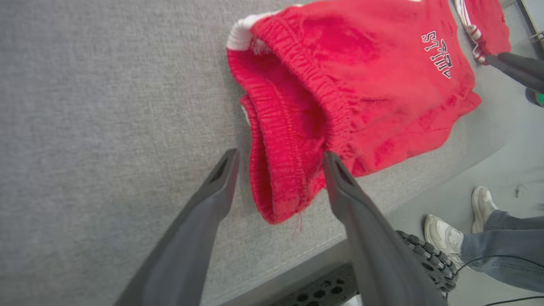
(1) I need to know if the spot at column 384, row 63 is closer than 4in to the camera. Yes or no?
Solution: No
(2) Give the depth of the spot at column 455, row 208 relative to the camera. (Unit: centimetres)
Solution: 78.8cm
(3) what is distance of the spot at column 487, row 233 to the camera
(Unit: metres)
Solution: 0.611m
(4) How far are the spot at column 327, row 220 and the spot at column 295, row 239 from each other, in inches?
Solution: 1.2in
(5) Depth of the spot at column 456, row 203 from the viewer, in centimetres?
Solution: 79.4cm
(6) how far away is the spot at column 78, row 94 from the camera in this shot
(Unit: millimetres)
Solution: 94mm
